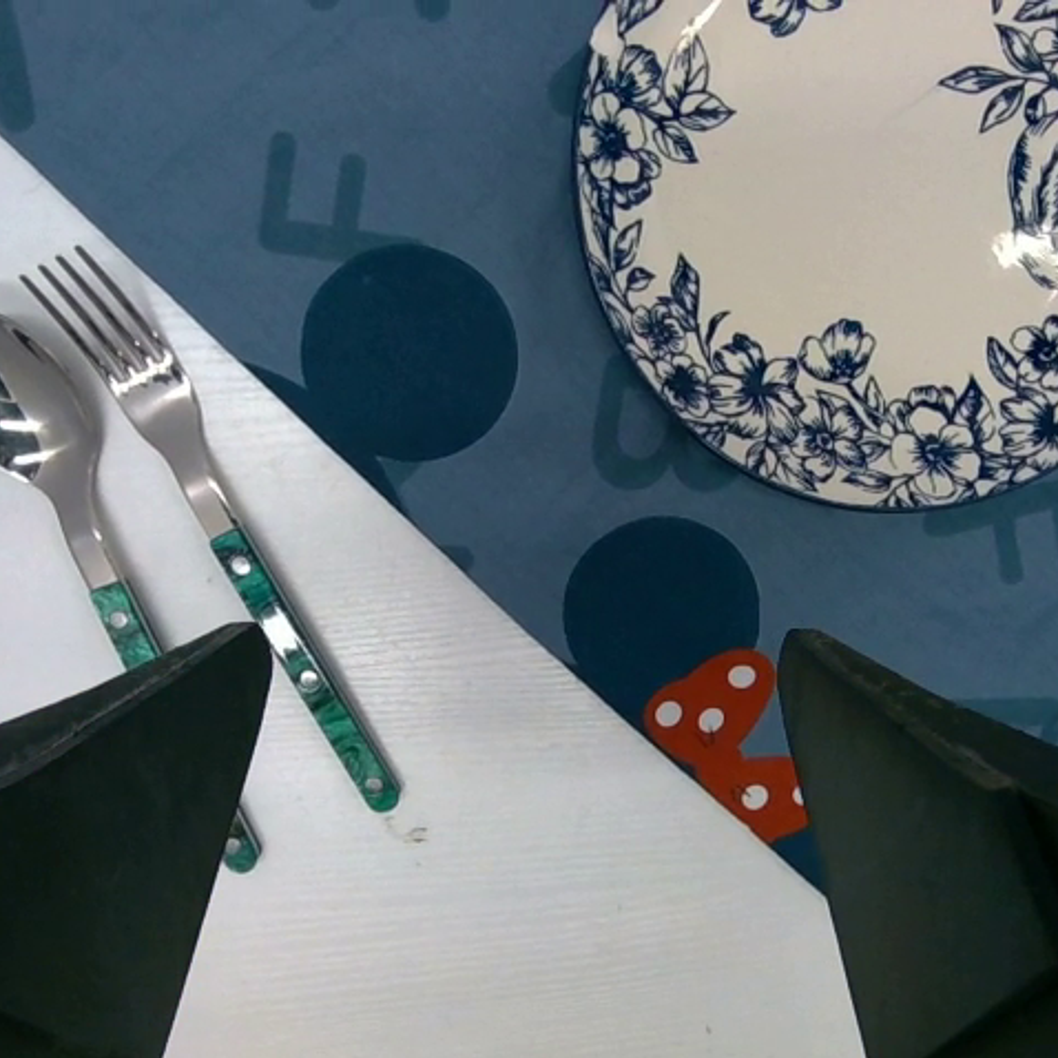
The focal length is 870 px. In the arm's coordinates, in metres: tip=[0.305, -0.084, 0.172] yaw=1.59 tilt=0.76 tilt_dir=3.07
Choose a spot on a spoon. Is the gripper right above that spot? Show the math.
Spoon: pixel (1, 386)
Spot straight below the gripper: (503, 536)
Error right in the picture: about -0.154 m
Error up in the picture: about 0.050 m
Picture right, in the arm's axes = (cos(yaw), sin(yaw)) = (cos(1.59), sin(1.59)) = (-0.019, 1.000)
Picture up, in the arm's axes = (-sin(yaw), cos(yaw)) = (-1.000, -0.019)
Move = error right * picture right + error up * picture up = -0.154 * (-0.019, 1.000) + 0.050 * (-1.000, -0.019) = (-0.047, -0.155) m
New position = tip + move = (0.305, -0.084) + (-0.047, -0.155) = (0.258, -0.239) m
Length of the move = sqrt((-0.047)^2 + (-0.155)^2) = 0.162 m
Lined up (within 0.02 m)? 0.162 >= 0.02, so no
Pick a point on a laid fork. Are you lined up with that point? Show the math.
Laid fork: pixel (133, 359)
Spot straight below the gripper: (503, 536)
Error right in the picture: about -0.122 m
Error up in the picture: about 0.059 m
Picture right, in the arm's axes = (cos(yaw), sin(yaw)) = (cos(1.59), sin(1.59)) = (-0.019, 1.000)
Picture up, in the arm's axes = (-sin(yaw), cos(yaw)) = (-1.000, -0.019)
Move = error right * picture right + error up * picture up = -0.122 * (-0.019, 1.000) + 0.059 * (-1.000, -0.019) = (-0.057, -0.123) m
New position = tip + move = (0.305, -0.084) + (-0.057, -0.123) = (0.248, -0.207) m
Length of the move = sqrt((-0.057)^2 + (-0.123)^2) = 0.136 m
Lined up (within 0.02 m)? 0.136 >= 0.02, so no
